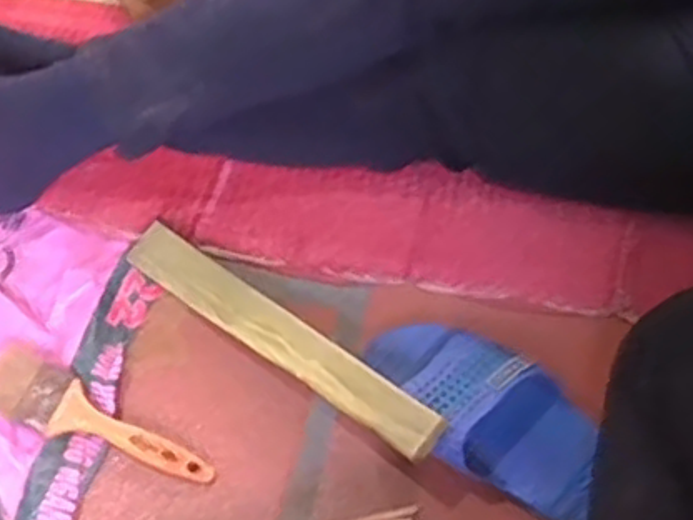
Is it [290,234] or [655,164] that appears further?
[290,234]

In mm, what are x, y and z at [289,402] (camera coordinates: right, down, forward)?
(-41, 103, 686)

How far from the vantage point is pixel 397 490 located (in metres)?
0.643

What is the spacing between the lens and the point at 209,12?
0.690 meters

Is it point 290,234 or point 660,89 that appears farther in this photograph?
point 290,234

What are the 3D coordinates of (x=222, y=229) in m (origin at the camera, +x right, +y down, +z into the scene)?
(-0.098, -0.024, 0.762)

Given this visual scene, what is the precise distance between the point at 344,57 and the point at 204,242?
18.3 cm

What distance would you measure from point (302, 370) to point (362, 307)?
0.314 feet

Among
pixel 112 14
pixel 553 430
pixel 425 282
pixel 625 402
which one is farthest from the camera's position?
pixel 112 14

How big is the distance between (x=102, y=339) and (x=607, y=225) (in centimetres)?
38.7

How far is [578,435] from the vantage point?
62.7cm

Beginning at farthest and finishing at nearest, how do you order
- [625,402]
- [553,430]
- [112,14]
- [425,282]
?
[112,14]
[425,282]
[553,430]
[625,402]

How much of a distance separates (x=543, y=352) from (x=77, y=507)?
13.53 inches

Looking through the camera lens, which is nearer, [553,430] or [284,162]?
[553,430]

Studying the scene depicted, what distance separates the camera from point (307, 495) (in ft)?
2.128

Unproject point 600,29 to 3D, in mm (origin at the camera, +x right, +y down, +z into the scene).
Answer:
(175, -158, 661)

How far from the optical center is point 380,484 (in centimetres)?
64.6

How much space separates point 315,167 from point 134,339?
20.0 cm

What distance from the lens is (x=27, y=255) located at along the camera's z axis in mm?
760

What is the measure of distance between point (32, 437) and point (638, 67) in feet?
1.618

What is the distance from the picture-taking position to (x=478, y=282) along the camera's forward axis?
711 mm

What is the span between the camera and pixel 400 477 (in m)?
0.647

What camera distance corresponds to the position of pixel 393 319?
2.332 feet
